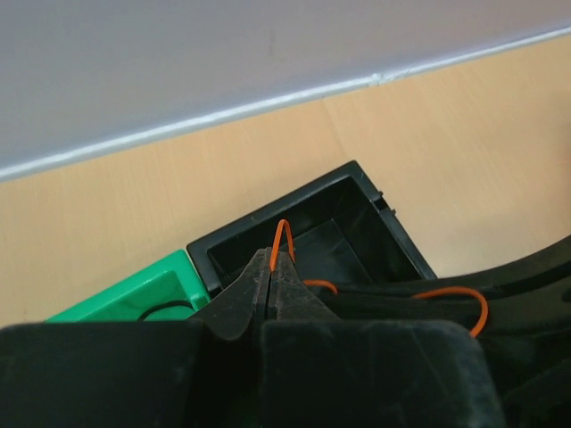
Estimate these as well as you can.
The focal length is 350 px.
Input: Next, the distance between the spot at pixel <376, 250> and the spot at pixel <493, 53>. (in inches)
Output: 10.5 in
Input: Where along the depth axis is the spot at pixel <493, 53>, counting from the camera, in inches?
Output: I'd say 14.0 in.
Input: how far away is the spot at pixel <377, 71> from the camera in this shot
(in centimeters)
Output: It's 34.1 cm away.
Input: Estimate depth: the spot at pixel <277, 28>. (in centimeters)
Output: I'd estimate 25.8 cm.
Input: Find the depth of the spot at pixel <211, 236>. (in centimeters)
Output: The camera is 20.4 cm from the spot at pixel <211, 236>.
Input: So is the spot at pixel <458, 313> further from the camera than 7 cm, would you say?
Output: yes
